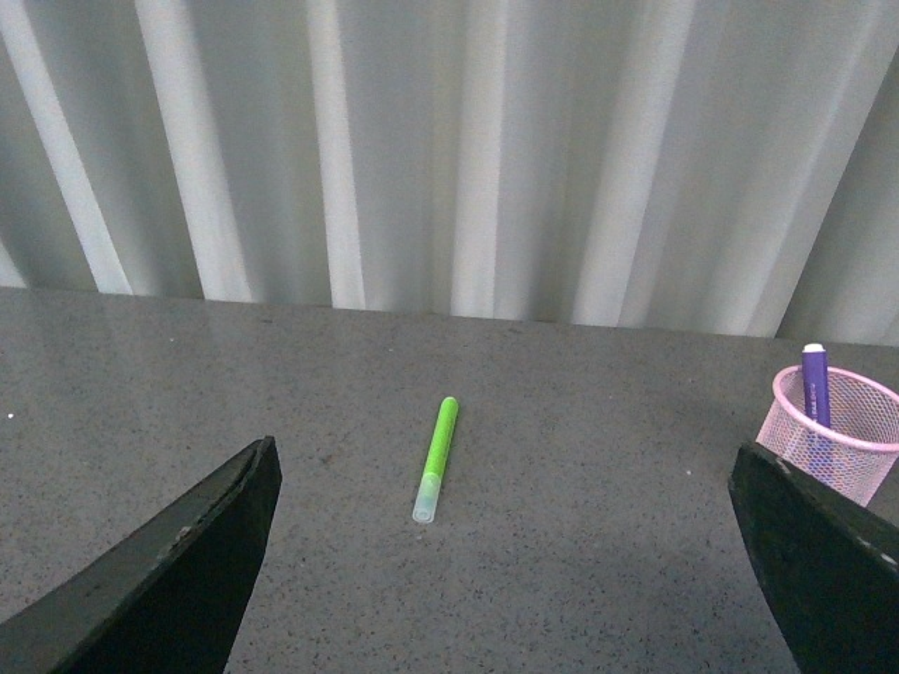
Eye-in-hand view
Query: How far to the side of the end effector does the cup near [842, 437] lie? (in metres) Format: JSON Count right as positive.
Result: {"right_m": 0.25}
Query: Find the distance between the cup near [842, 437] and the camera. (in metres) Format: JSON
Result: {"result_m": 0.36}
